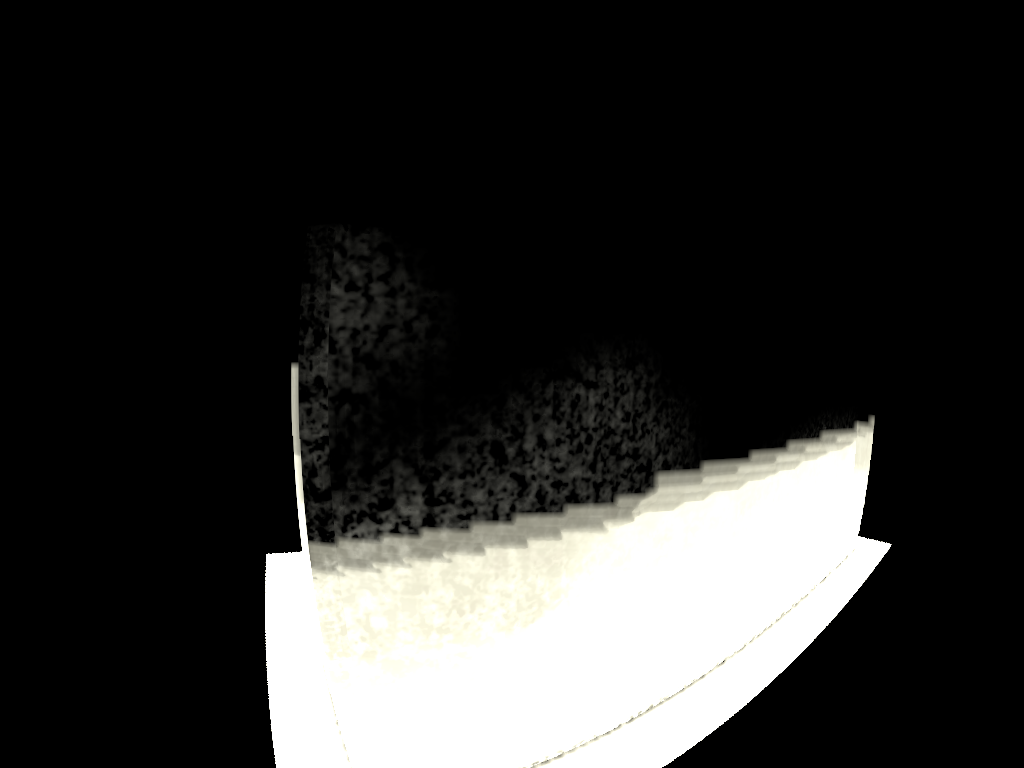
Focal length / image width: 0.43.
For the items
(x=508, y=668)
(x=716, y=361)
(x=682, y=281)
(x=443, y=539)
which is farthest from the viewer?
(x=716, y=361)

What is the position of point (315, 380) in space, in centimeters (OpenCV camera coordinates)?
(-63.8, -1.1, 133.5)

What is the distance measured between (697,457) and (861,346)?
11.108 ft

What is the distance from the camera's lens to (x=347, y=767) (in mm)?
1716

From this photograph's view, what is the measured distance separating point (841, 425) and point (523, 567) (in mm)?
3729

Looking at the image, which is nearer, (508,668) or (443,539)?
(443,539)

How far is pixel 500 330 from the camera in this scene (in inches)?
65.17

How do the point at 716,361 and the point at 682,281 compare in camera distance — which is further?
the point at 716,361

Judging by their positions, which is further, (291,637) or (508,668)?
(291,637)

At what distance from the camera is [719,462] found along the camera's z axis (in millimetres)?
2401

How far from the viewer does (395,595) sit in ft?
4.88

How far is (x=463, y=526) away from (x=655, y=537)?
1120 mm

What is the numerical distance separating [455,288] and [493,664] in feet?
5.31

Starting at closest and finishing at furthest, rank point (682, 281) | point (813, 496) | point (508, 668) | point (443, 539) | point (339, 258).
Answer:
point (339, 258)
point (443, 539)
point (508, 668)
point (682, 281)
point (813, 496)

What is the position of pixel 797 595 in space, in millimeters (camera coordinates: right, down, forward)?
(2815, 2086, 3360)

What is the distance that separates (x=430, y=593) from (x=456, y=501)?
0.39m

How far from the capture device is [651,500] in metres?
2.12

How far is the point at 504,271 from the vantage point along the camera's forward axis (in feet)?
5.42

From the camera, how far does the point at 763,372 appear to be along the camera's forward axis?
2.62 metres

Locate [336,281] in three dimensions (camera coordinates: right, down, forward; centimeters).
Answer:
(-58.0, -33.8, 135.1)

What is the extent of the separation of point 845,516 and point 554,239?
4752 mm

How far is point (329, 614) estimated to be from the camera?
1362mm

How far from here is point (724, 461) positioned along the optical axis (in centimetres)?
242.8
